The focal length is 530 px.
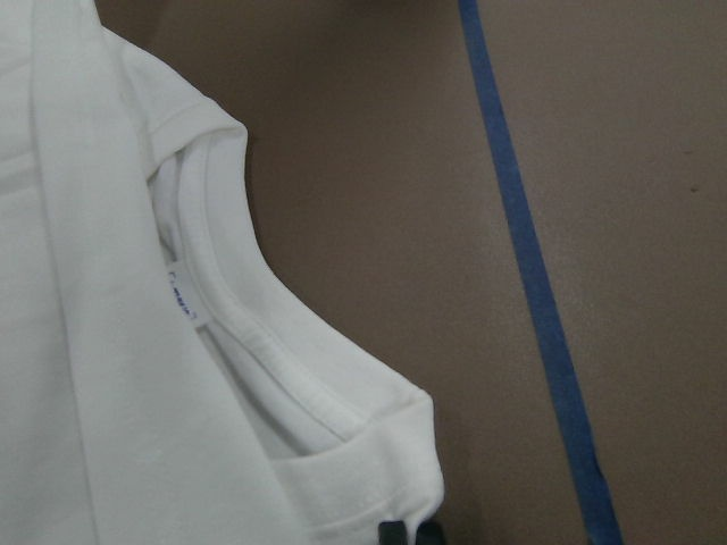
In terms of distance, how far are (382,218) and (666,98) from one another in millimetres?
153

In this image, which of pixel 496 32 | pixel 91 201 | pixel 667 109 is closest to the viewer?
pixel 91 201

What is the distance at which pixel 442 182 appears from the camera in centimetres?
23.0

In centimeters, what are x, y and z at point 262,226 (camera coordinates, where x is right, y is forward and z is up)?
(-4.3, 22.1, 1.9)

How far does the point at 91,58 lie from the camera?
0.263 meters

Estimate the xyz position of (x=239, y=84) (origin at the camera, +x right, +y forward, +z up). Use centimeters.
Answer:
(-6.4, 26.7, 9.5)

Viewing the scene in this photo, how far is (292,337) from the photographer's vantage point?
0.625 feet

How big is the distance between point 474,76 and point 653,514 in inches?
8.01

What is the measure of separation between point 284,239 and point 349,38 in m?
0.132

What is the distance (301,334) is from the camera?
191 mm

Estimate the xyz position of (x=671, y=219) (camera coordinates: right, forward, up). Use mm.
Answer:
(126, 216, 21)

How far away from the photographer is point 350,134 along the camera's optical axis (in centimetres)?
24.6

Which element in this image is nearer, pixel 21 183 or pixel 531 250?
pixel 531 250

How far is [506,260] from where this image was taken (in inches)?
8.19

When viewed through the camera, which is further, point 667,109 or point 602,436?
point 667,109

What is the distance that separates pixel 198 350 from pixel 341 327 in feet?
0.169

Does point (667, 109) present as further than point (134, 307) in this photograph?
Yes

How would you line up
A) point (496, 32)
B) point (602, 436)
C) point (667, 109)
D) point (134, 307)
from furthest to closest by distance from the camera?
point (496, 32)
point (667, 109)
point (134, 307)
point (602, 436)

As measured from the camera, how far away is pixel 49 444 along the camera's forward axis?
6.90 inches

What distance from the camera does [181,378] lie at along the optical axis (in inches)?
7.06

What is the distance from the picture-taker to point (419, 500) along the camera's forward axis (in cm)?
15.7

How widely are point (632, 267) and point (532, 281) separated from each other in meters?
0.040
